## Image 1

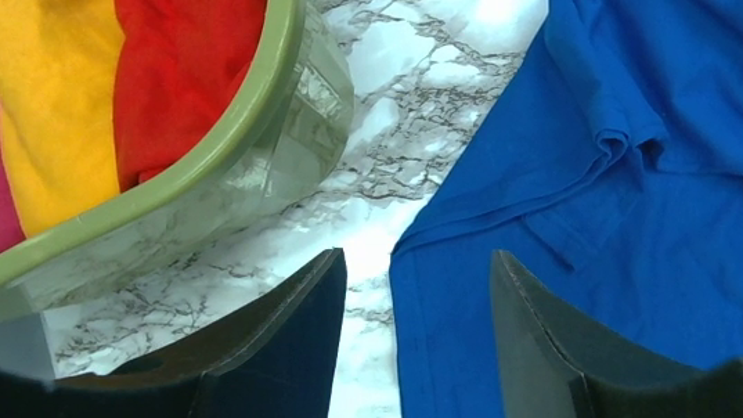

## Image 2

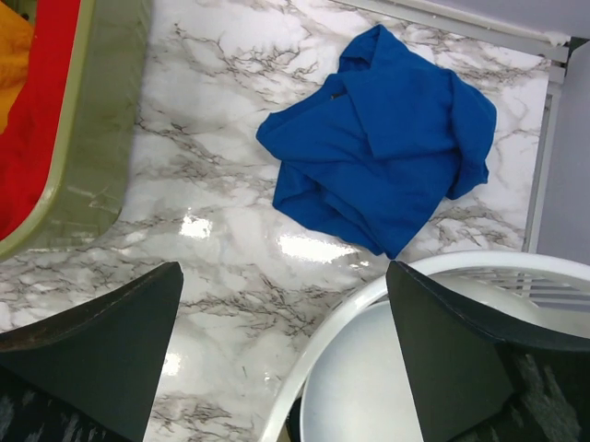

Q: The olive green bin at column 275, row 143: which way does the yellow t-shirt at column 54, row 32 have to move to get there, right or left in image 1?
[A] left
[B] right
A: B
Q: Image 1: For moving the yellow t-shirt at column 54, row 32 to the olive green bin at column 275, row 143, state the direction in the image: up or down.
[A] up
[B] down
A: B
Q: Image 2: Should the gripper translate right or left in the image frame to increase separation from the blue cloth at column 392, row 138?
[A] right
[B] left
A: B
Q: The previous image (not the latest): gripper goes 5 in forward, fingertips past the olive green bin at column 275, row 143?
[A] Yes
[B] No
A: A
